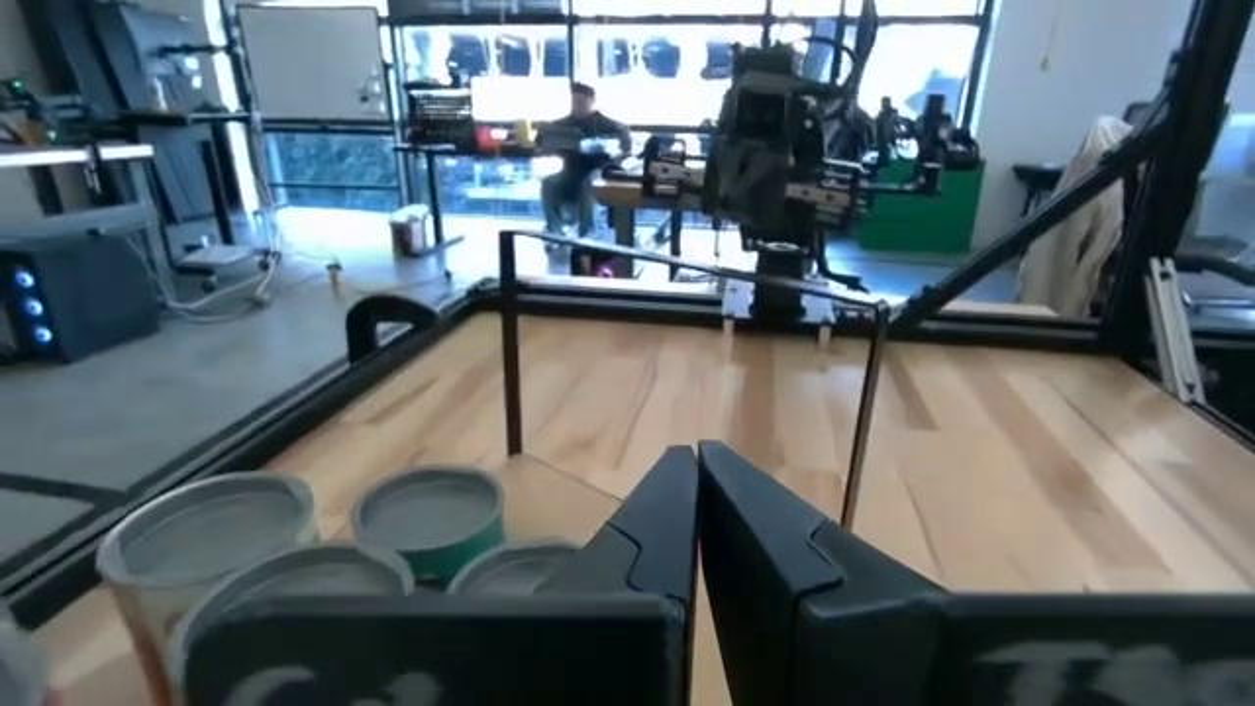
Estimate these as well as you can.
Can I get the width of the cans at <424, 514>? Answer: I'd put it at 61 mm.
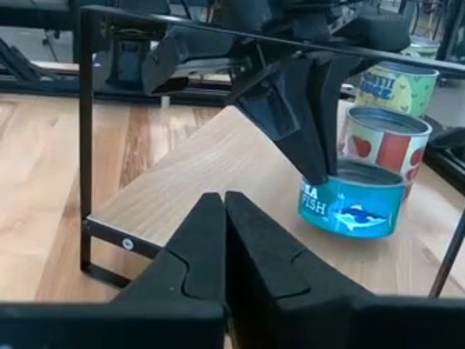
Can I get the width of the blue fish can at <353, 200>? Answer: I'd put it at 64 mm.
